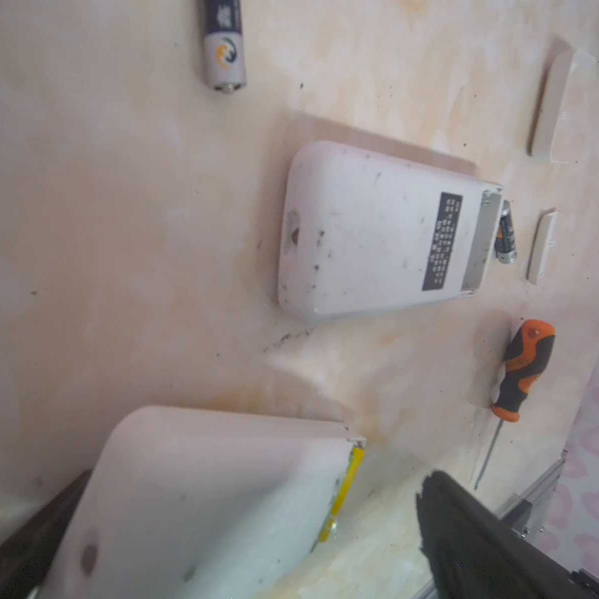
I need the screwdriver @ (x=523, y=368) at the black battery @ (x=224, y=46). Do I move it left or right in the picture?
Left.
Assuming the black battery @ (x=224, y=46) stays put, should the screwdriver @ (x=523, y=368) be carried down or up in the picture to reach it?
Up.
